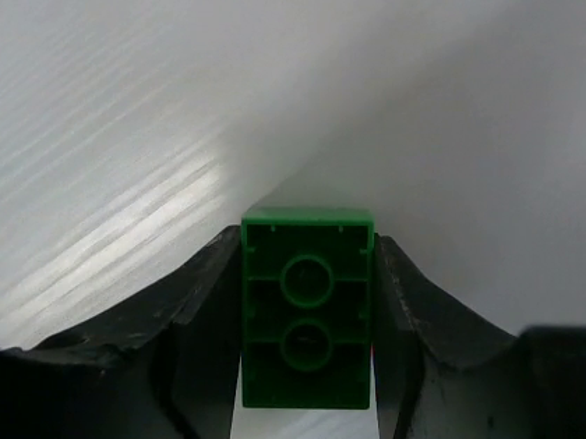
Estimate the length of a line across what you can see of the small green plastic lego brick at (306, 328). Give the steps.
Real size ≈ 4.6 cm
Endpoints: (305, 407), (308, 214)
Size in the image = sqrt((308 - 305)^2 + (407 - 214)^2) = 193 px
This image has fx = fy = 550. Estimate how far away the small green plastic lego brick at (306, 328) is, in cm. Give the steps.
Distance = focal length * real size / size in the image = 550 * 4.6 / 193 = 13.1 cm
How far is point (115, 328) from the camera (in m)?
0.08
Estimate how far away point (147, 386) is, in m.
0.07
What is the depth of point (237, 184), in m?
0.15
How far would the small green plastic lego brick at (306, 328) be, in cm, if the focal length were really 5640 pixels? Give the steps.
Distance = focal length * real size / size in the image = 5640 * 4.6 / 193 = 134.4 cm
